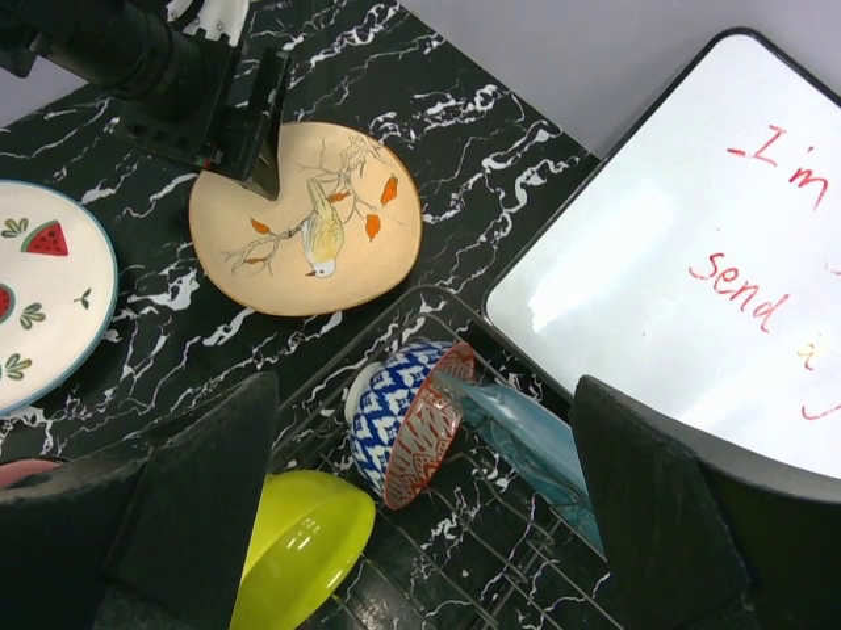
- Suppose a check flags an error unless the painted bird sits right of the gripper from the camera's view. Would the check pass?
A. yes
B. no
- B
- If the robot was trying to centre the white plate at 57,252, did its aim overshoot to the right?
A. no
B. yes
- B
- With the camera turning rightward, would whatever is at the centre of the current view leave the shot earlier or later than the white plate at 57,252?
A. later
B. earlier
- A
